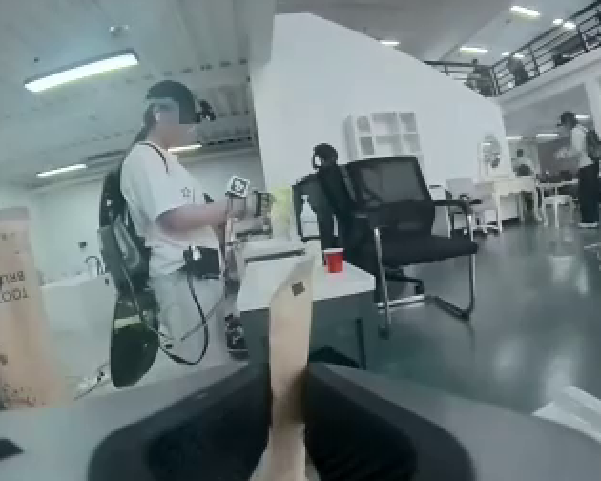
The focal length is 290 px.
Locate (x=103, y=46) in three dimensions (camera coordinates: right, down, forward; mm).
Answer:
(-1877, -1825, 2071)

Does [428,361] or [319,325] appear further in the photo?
[428,361]

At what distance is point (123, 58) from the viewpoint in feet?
6.30

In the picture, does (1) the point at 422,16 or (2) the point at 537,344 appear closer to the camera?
(2) the point at 537,344

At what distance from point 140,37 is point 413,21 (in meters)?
6.67

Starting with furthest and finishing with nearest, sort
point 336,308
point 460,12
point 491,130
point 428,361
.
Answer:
point 460,12, point 491,130, point 428,361, point 336,308

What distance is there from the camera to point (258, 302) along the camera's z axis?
0.80m

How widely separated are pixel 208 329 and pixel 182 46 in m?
2.81

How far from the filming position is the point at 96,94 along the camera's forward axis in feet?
9.35

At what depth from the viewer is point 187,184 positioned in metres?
1.01

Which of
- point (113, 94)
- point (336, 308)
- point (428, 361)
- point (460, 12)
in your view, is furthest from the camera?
point (460, 12)

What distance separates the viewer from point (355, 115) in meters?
3.43

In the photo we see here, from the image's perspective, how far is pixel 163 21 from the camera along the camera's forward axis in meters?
1.99

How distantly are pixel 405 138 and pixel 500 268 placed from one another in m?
2.12

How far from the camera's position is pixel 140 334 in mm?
967

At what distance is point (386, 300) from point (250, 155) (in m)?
4.10

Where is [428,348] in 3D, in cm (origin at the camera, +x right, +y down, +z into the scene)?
(59.3, 50.6, 125.5)

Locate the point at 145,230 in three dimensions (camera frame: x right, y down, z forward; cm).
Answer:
(-52.7, -3.1, 91.3)

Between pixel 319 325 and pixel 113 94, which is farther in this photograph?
pixel 113 94

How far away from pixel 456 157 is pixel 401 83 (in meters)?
1.29

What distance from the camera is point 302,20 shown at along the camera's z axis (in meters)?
3.27

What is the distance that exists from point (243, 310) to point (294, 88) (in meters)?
3.23

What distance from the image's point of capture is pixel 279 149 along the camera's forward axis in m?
2.88
